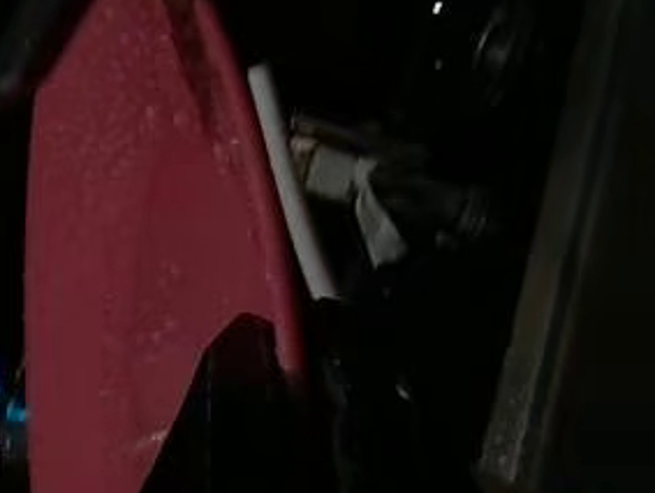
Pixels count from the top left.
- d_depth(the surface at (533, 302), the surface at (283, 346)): 40 centimeters
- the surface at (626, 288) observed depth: 49 centimeters
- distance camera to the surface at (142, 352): 19 centimeters
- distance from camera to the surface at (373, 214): 51 centimeters
